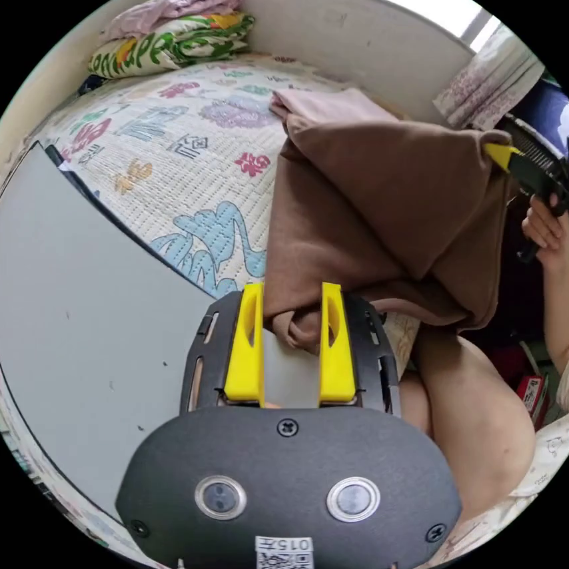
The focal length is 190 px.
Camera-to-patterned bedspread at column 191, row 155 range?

Close to 24 centimetres.

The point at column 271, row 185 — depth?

I'd say 25 centimetres.

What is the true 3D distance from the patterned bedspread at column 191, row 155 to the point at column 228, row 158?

roughly 7 centimetres

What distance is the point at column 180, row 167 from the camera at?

It's about 23 centimetres away.

